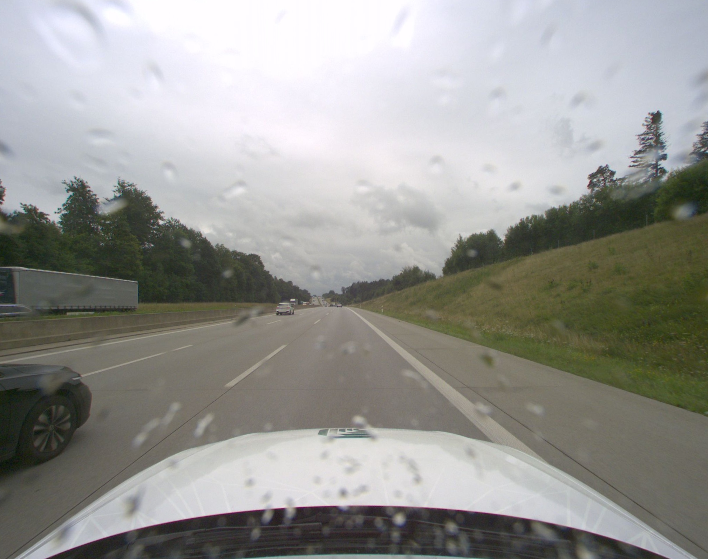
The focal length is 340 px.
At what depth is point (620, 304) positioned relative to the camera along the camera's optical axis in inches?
566

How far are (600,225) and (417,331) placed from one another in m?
44.3

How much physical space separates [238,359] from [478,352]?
22.0 ft

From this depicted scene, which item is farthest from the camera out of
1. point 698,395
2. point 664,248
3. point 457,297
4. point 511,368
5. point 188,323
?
point 457,297

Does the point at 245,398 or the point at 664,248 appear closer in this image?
the point at 245,398

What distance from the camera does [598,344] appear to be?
451 inches

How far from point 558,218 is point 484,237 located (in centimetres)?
1987

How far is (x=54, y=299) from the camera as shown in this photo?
25.4 m

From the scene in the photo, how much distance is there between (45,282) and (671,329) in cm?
3557

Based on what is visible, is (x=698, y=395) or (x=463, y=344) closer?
(x=698, y=395)

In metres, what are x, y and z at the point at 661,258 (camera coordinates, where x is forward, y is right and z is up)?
(18.04, 15.57, 1.01)

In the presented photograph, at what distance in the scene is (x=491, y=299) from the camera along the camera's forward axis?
2785cm

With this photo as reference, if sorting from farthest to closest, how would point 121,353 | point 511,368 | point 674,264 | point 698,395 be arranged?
point 674,264, point 121,353, point 511,368, point 698,395

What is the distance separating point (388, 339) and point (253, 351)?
5591 millimetres

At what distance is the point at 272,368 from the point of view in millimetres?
7692

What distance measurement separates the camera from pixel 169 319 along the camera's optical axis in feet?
70.9

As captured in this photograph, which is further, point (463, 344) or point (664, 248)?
point (664, 248)

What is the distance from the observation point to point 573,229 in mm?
55799

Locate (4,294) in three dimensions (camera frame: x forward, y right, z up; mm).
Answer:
(21378, -22979, -990)

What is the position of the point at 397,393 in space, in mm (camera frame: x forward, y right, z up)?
(5480, 697, -1847)

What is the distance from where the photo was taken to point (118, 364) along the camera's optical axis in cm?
834

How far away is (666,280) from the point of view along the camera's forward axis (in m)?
15.1

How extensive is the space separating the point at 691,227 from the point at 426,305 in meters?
24.8
